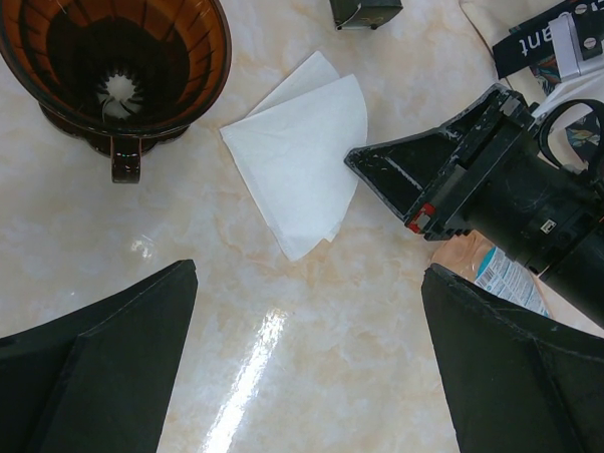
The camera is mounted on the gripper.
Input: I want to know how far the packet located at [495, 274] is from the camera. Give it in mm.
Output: Close to 338 mm.
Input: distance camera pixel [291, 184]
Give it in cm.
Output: 31.3 cm or so.
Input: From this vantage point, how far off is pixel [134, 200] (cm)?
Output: Estimated at 26.2 cm.
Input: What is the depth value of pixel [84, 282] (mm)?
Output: About 248 mm from the camera.
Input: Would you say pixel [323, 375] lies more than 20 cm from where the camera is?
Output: Yes.
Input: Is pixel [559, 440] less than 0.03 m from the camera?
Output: No.
